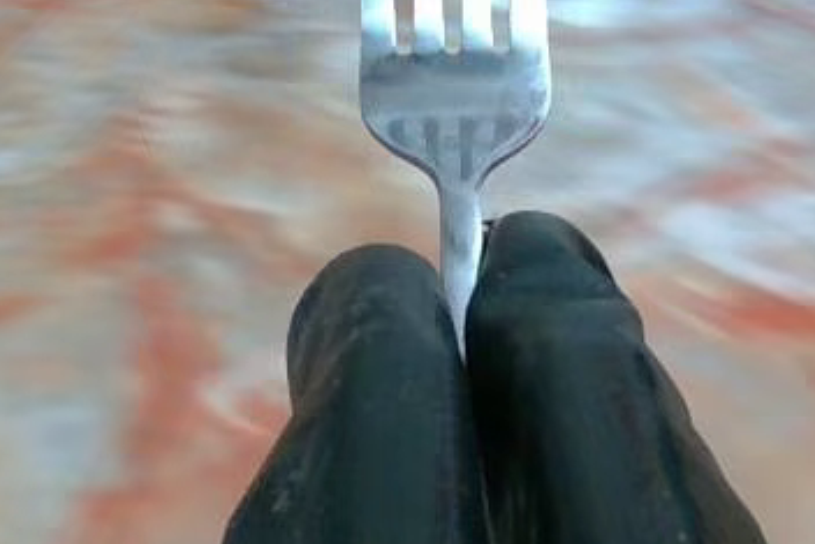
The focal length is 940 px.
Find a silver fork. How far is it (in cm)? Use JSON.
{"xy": [452, 105], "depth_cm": 11.1}
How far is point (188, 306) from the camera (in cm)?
32.4
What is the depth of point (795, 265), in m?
0.318
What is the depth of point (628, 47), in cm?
49.7
